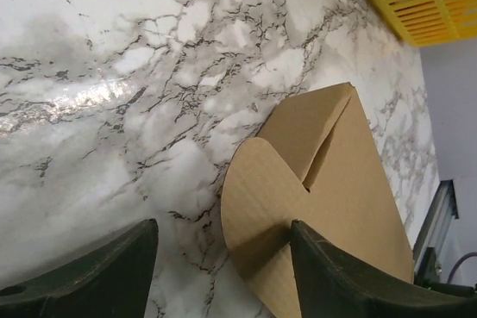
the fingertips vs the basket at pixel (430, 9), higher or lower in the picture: Lower.
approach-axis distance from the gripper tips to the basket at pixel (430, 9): 32.0 cm.
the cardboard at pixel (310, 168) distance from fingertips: 5.2 cm.
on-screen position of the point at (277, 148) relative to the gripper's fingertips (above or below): Above.
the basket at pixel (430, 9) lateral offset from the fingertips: Right by 22.9 cm.
